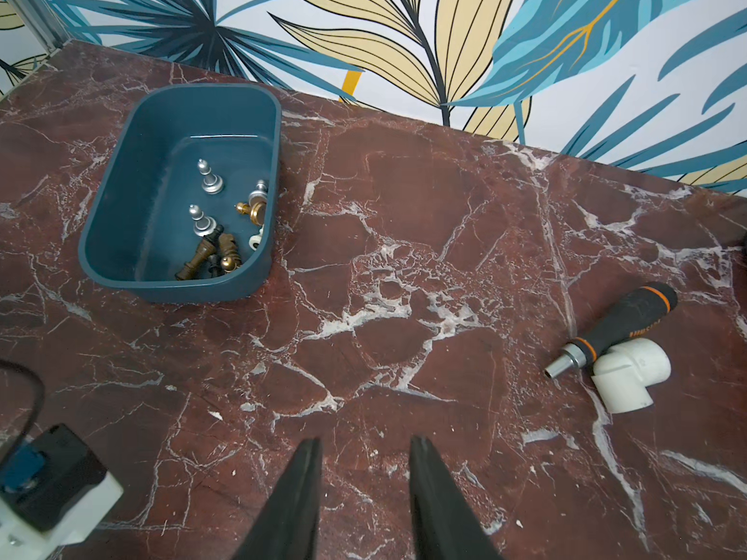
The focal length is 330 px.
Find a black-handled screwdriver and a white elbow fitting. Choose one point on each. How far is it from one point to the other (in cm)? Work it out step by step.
Black-handled screwdriver: at (647, 303), depth ≈ 31.4 cm
White elbow fitting: at (634, 366), depth ≈ 28.6 cm
Gap across the image ≈ 6.0 cm
Depth gap = 31.4 - 28.6 = 2.8 cm
Distance = √(gap across the image² + depth gap²) = √(6.0² + 2.8²) = 6.6 cm
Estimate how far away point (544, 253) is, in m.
0.375
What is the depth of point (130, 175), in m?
0.349
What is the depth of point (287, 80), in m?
0.502
